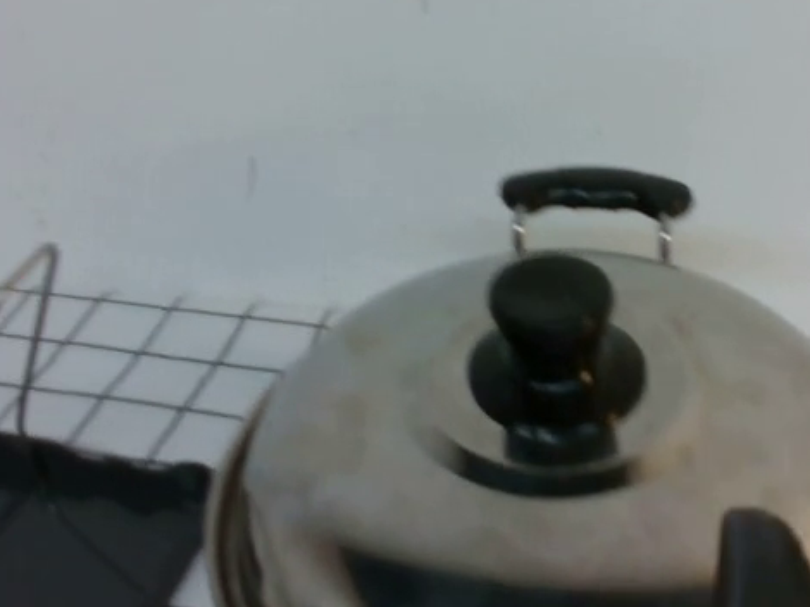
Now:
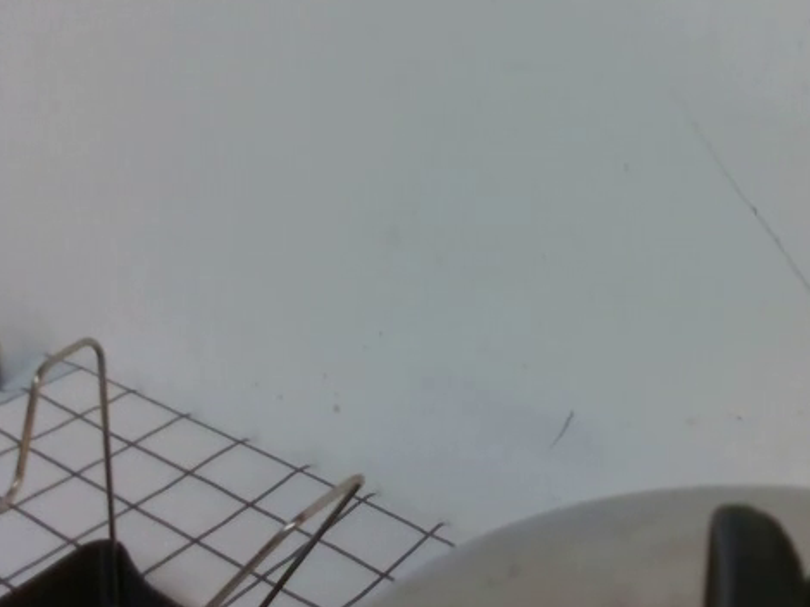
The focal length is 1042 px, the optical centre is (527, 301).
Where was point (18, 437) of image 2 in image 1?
out of view
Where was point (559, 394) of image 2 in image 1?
[234, 143]
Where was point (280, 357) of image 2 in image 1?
out of view
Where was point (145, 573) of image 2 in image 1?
out of view
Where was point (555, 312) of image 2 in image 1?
[201, 68]
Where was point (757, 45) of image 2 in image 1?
out of view
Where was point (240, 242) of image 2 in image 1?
out of view
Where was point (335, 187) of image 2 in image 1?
out of view
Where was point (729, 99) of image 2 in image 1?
out of view
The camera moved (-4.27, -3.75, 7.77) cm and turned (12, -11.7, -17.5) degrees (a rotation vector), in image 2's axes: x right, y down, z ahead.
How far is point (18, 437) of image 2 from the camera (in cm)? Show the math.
Match in image 1: out of view, so can't triangulate
Depth by eye ≈ 64.2 cm
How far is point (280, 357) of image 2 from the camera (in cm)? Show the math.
Match in image 1: out of view, so can't triangulate
Depth by eye ≈ 62.6 cm
